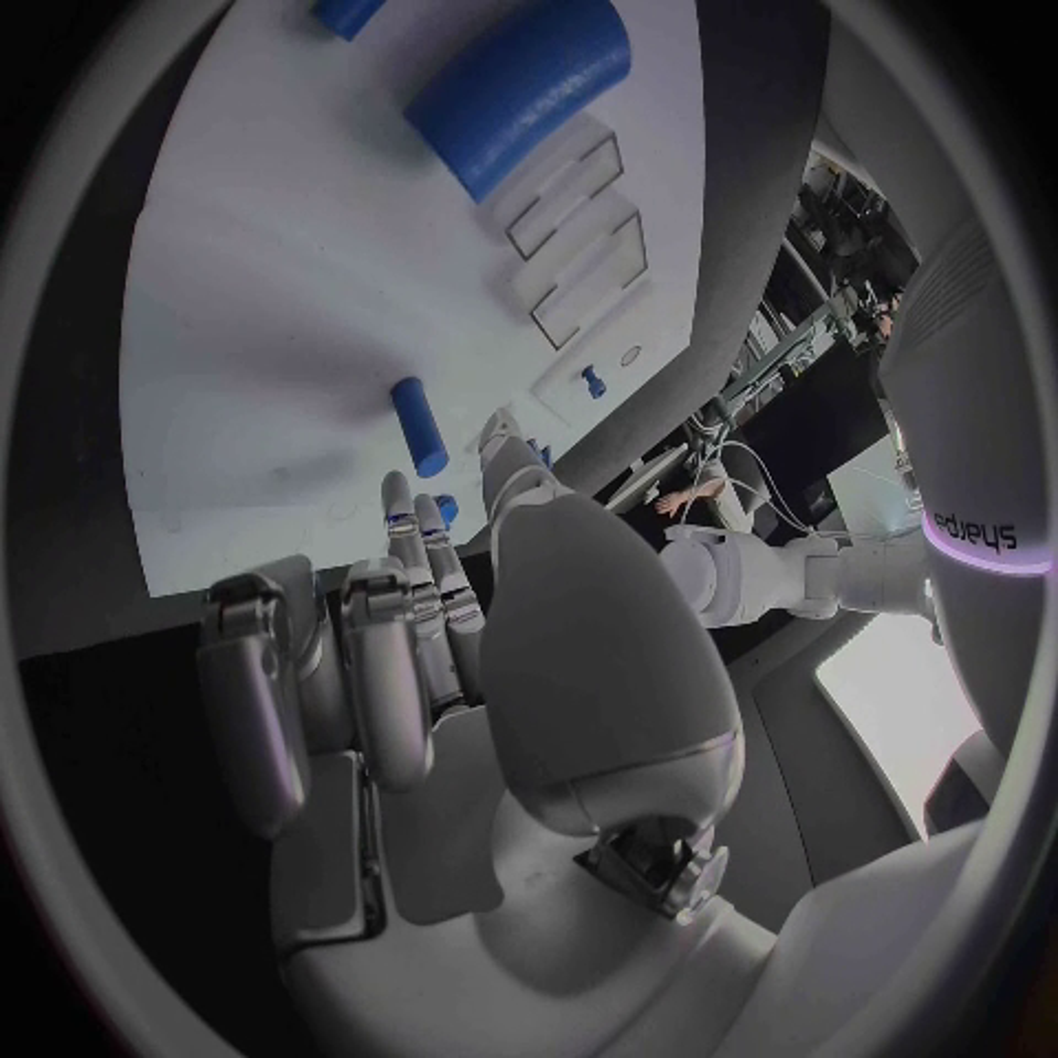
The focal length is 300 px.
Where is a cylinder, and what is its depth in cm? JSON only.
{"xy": [428, 450], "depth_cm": 12.4}
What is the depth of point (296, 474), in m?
0.14
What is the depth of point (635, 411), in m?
0.40
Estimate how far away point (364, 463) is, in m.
0.17
